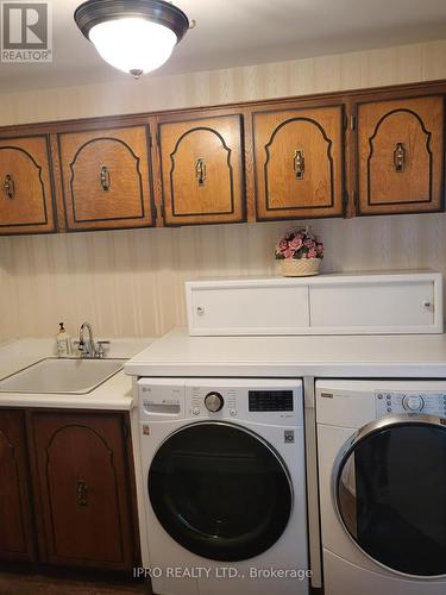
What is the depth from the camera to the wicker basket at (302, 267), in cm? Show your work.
Edge pixels: (278, 268), (320, 267)
True size across the line of sight ≈ 20.0 cm
Apparent size = sqrt((320 - 278)^2 + (268 - 267)^2) = 42 px
Focal length ≈ 440 px
Depth = focal length * true size / apparent size = 440 * 20.0 / 42 = 209.5 cm
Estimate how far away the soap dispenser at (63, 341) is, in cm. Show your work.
Edge pixels: (62, 322), (63, 356)
True size across the line of sight ≈ 20.0 cm
Apparent size = sqrt((63 - 62)^2 + (356 - 322)^2) = 34 px
Depth = focal length * true size / apparent size = 440 * 20.0 / 34 = 258.8 cm
